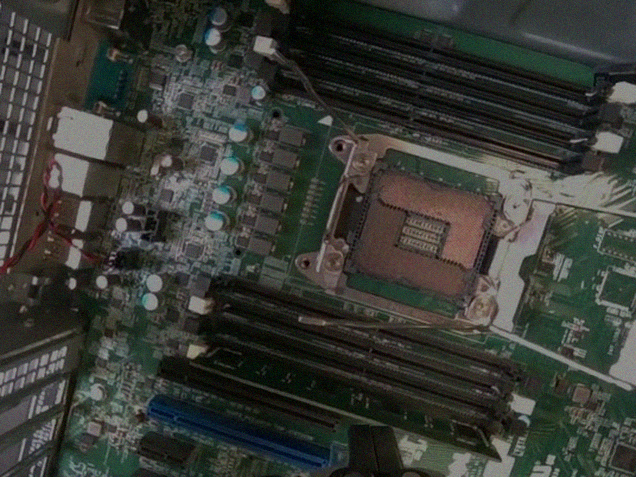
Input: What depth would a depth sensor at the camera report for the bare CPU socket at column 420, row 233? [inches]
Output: About 8.4 inches.
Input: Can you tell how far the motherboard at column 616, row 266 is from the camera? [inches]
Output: The camera is 8.1 inches from the motherboard at column 616, row 266.
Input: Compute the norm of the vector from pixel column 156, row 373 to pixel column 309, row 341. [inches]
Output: Estimated: 3.1 inches.
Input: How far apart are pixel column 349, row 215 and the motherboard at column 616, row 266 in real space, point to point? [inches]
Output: About 4.8 inches.
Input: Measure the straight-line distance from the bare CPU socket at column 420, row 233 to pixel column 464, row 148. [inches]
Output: Just about 1.7 inches.
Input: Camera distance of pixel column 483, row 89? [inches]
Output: Looks like 8.1 inches.
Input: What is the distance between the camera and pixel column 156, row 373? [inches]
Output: 9.1 inches.
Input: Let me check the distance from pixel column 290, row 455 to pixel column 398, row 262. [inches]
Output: About 4.1 inches, straight-line.
